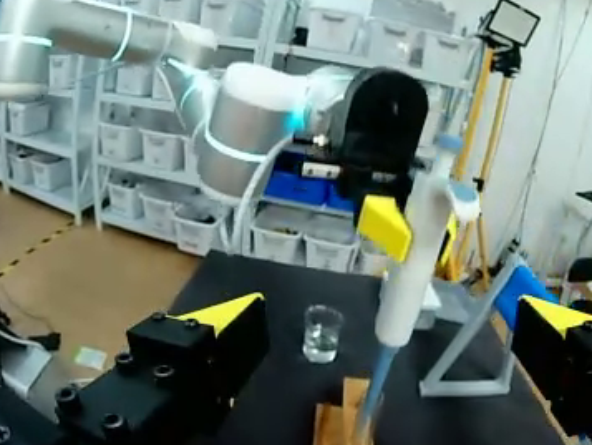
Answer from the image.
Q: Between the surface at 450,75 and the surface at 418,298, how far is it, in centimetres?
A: 181.0 cm
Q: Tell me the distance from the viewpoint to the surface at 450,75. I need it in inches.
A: 64.5 in
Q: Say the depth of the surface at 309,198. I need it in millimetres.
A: 1950 mm
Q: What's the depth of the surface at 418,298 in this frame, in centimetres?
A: 21.4 cm
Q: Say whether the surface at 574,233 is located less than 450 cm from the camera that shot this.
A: yes
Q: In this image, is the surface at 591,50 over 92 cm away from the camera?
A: yes
